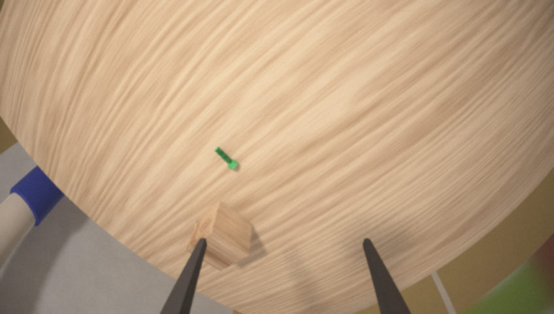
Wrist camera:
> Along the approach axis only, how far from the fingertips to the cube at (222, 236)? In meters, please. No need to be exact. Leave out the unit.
0.08
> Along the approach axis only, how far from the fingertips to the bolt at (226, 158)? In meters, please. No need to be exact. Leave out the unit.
0.11
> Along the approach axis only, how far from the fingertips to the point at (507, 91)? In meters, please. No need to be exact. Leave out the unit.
0.13
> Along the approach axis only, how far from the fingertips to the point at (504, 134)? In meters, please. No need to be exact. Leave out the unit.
0.13
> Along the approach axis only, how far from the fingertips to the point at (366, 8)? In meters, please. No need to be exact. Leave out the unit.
0.12
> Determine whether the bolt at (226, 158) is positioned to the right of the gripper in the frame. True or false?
false
